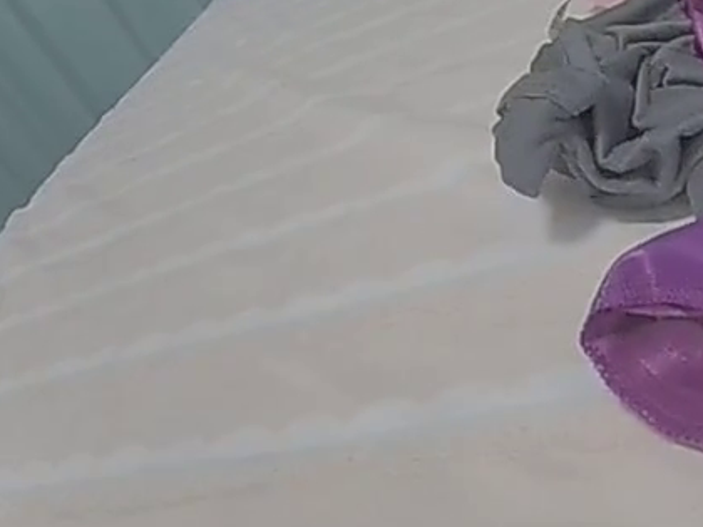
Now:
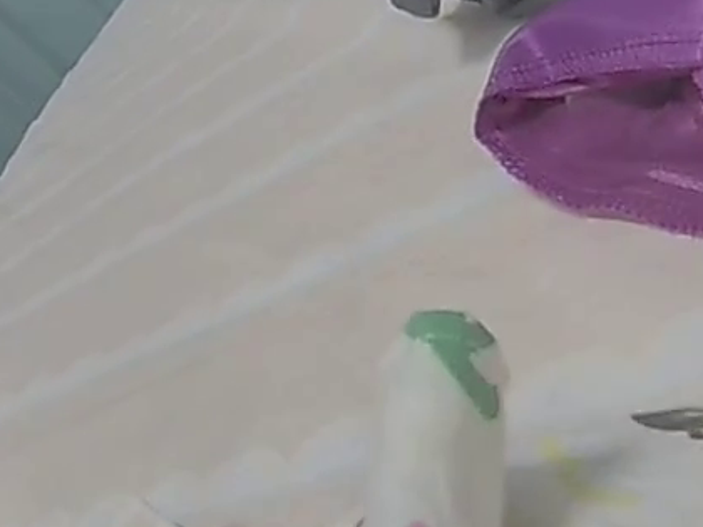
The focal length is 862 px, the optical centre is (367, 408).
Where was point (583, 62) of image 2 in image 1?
[690, 295]
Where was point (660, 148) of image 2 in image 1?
out of view
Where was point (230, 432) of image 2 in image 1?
out of view
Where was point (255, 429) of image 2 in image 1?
out of view
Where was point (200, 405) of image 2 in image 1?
out of view
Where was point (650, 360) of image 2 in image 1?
out of view
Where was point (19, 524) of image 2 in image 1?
out of view
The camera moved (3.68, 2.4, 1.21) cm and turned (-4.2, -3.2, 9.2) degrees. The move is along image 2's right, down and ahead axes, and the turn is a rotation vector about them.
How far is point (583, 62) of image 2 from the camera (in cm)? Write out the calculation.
In image 1: (690, 295)
Lens distortion: too large to triangulate
Estimated depth: about 19.2 cm
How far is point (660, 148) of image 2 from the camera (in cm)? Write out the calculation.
In image 1: out of view, so can't triangulate
Estimated depth: about 18.0 cm
